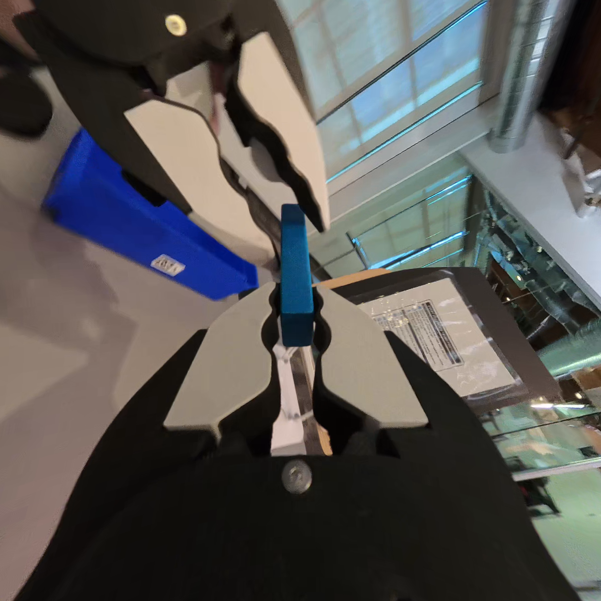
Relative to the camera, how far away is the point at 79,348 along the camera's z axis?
279 millimetres

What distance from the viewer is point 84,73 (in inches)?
3.52

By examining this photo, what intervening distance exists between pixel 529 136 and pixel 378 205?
1.632 metres

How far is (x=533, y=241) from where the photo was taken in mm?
2939

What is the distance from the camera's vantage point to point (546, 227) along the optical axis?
2326mm

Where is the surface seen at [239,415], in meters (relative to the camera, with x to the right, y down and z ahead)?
(-0.016, 0.030, 0.066)

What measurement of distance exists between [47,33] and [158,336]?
1.121 feet

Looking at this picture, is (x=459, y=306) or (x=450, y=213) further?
(x=450, y=213)

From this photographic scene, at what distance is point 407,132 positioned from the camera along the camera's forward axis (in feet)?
10.004

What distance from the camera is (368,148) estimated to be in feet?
10.458

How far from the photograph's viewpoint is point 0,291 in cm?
24.2

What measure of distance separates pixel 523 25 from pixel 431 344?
2938 millimetres

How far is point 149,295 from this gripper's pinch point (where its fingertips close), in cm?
33.3

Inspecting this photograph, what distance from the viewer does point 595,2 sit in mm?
2043

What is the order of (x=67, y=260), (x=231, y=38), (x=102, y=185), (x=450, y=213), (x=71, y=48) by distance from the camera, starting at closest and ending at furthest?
(x=71, y=48) → (x=231, y=38) → (x=102, y=185) → (x=67, y=260) → (x=450, y=213)

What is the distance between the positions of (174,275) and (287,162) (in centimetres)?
36.0

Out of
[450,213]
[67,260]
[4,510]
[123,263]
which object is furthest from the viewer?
[450,213]

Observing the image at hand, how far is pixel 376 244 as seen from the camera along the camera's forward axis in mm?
4849

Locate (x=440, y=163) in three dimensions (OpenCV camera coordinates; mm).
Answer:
(1772, -1732, 3197)

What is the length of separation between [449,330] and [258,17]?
476 millimetres

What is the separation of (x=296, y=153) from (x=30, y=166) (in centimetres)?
38.9

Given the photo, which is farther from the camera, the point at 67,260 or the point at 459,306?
the point at 459,306

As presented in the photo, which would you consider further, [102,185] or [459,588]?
[102,185]

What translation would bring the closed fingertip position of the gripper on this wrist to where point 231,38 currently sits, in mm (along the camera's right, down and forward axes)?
(-29, -108, -34)

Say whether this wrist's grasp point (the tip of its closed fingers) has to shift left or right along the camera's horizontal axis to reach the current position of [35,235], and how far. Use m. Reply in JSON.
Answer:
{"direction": "left", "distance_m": 0.299}

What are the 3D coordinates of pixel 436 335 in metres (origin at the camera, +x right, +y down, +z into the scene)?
(0.243, 0.063, 0.449)

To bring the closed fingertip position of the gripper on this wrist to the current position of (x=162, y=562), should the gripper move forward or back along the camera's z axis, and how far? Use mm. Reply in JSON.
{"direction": "back", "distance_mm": 105}
